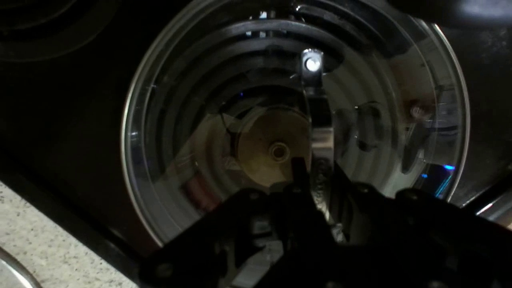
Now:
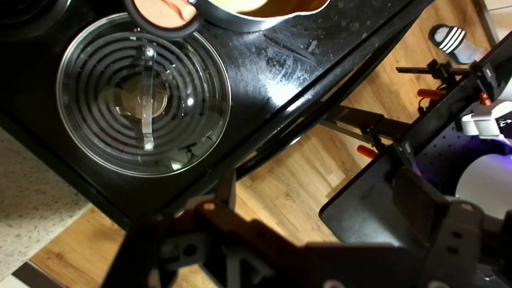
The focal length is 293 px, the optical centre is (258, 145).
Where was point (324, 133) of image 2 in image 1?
hidden
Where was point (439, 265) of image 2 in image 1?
on the gripper
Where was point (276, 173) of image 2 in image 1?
hidden
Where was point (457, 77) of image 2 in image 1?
out of view
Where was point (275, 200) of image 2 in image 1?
hidden
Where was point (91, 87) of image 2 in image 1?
[184, 137]
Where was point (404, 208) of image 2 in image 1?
on the gripper
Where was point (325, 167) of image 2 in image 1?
hidden
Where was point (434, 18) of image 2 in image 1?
out of view
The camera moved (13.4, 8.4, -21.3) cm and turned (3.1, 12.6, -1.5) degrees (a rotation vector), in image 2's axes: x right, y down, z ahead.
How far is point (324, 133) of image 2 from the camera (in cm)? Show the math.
Match in image 1: hidden, so can't triangulate
Depth by eye ≈ 152.6 cm
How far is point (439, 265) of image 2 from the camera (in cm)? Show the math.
Match in image 1: it moves with the camera, so can't triangulate
Depth by eye ≈ 7.6 cm
